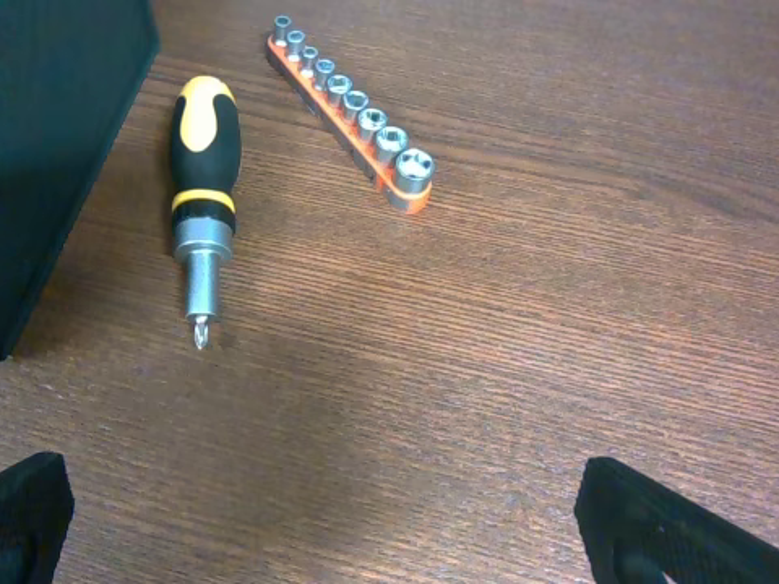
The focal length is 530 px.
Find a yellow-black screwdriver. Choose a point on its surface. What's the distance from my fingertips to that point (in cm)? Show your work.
Where the fingertips would meet: at (322, 483), depth ~ 9.5 cm
Yellow-black screwdriver: at (206, 128), depth ~ 20.8 cm
Forward = object depth - fingertip depth = 20.8 - 9.5 = 11.3 cm
Right of the fingertips ~ -4.6 cm
Down from the fingertips ~ -9.8 cm
Total distance = sqrt(forward**2 + right**2 + down**2) = sqrt(11.3**2 + (-4.6)**2 + (-9.8)**2) = 15.6 cm
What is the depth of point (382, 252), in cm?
22.0
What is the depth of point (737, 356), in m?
0.203
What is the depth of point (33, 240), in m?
0.201
